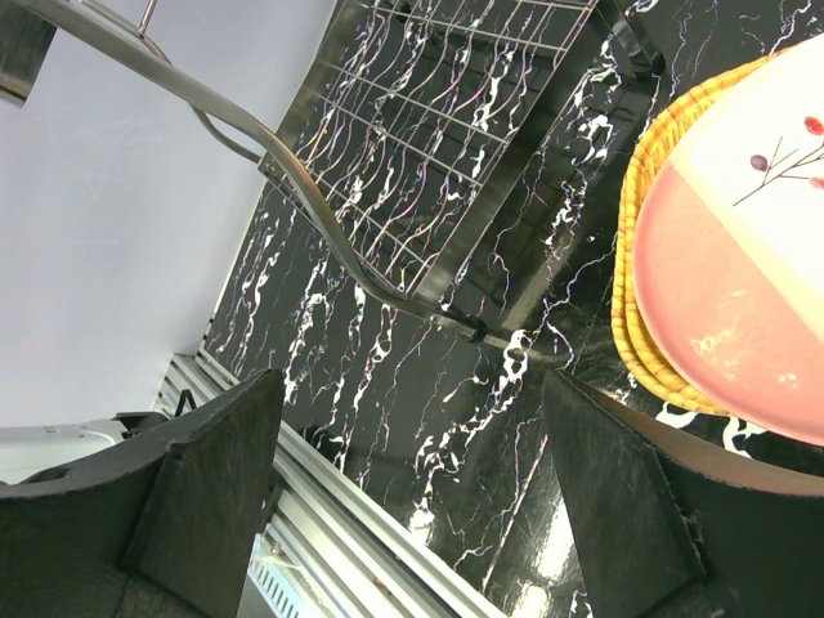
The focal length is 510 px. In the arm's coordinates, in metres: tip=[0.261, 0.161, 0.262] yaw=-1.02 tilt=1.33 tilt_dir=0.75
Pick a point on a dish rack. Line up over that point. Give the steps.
Dish rack: pixel (86, 19)
Spot straight below the gripper: (666, 453)
Gap right in the image ≈ -0.087 m
Gap up in the image ≈ 0.141 m
Image right, in the arm's axes = (cos(yaw), sin(yaw)) = (cos(-1.02), sin(-1.02)) = (0.523, -0.852)
Image up, in the arm's axes = (-sin(yaw), cos(yaw)) = (0.852, 0.523)
Move = gap right × image right + gap up × image up = -0.087 × (0.523, -0.852) + 0.141 × (0.852, 0.523) = (0.075, 0.148) m
Target = tip + move = (0.261, 0.161) + (0.075, 0.148) = (0.336, 0.309) m
Distance to move = √(0.075² + 0.148²) = 0.166 m
Lined up already (within 0.02 m)? 0.166 ≥ 0.02, so no
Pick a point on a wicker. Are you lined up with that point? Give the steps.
Wicker: pixel (639, 353)
Spot straight below the gripper: (666, 453)
Gap right in the image ≈ 0.012 m (measured parallel to the ground, though from here the point appears left of the landing spot)
Gap up in the image ≈ 0.050 m
Image right, in the arm's axes = (cos(yaw), sin(yaw)) = (cos(-1.02), sin(-1.02)) = (0.523, -0.852)
Image up, in the arm's axes = (-sin(yaw), cos(yaw)) = (0.852, 0.523)
Move = gap right × image right + gap up × image up = 0.012 × (0.523, -0.852) + 0.050 × (0.852, 0.523) = (0.049, 0.016) m
Target = tip + move = (0.261, 0.161) + (0.049, 0.016) = (0.310, 0.177) m
Distance to move = √(0.049² + 0.016²) = 0.052 m
Lined up (within 0.02 m)? 0.052 ≥ 0.02, so no
